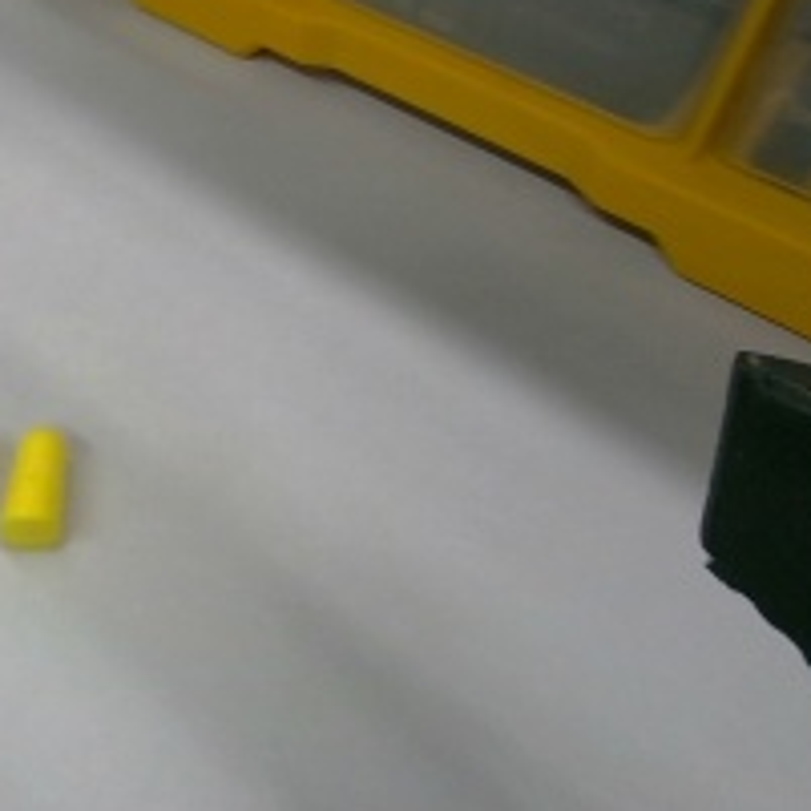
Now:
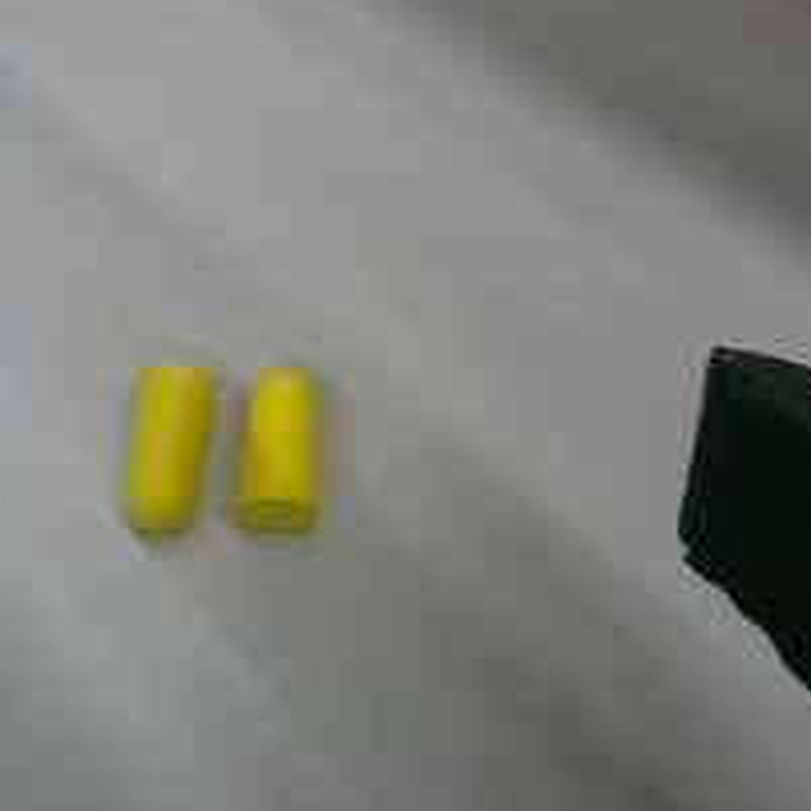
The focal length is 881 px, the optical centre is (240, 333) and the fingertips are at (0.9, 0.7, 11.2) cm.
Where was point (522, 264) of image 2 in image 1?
[237, 350]
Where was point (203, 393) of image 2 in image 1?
out of view
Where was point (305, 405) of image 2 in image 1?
[57, 454]
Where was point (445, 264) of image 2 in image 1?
[178, 352]
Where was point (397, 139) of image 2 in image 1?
[149, 262]
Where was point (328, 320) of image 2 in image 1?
[85, 395]
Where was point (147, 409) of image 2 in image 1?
out of view
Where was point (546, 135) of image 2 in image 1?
[263, 257]
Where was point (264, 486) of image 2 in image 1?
[19, 511]
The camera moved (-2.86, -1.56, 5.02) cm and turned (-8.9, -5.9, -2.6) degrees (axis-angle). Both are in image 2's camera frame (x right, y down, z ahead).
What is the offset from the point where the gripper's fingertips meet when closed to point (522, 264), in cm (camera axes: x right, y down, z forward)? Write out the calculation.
In image 1: (237, 350)
Lens distortion: small
Without the rotation = (237, 350) rotated by (8.9, 5.9, 2.6) degrees = (331, 214)
Parallax in x = 331 − 522 = -191 px
Pixels from centre = 331 − 240 = 91 px
Depth = (focal length × move right − pixels from centre × move ahead) ÷ parallax = (881 × (-2.86) − 91 × 5.02) ÷ (-191) = (-2519.66 − 456.82) ÷ (-191) = -2976.48 ÷ (-191) = 15.6 cm
Right of the camera = (x − centre x) × depth ÷ focal length = (522 − 240) × 15.6 ÷ 881 = 5.0 cm
Down from the camera = (y − centre y) × depth ÷ focal length = (264 − 333) × 15.6 ÷ 881 = -1.2 cm
Offset = (right, down, depth) − fingertips = (5.0, -1.2, 15.6) − (0.9, 0.7, 11.2) = (4.1, -1.9, 4.4) cm
Between the fingers? no
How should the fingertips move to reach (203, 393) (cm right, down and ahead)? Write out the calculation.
In image 1: out of view, so can't triangulate
Depth by eye ≈ 13.4 cm
Right of the camera = (x − centre x) × depth ÷ focal length = (203 − 240) × 13.4 ÷ 881 = -0.6 cm
Down from the camera = (y − centre y) × depth ÷ focal length = (393 − 333) × 13.4 ÷ 881 = 0.9 cm
Offset = (right, down, depth) − fingertips = (-0.6, 0.9, 13.4) − (0.9, 0.7, 11.2) = (-1.5, 0.2, 2.2) cm
Between the fingers? no
